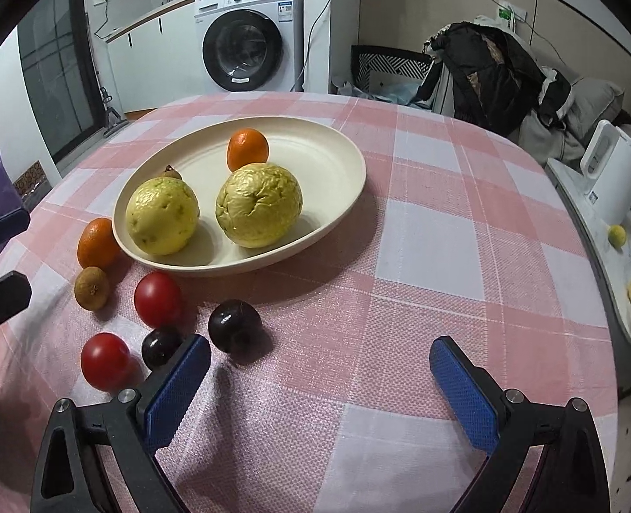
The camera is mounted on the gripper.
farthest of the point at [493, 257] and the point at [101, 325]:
The point at [493, 257].
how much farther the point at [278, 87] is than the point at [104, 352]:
106 centimeters.
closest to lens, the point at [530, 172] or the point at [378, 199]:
The point at [378, 199].
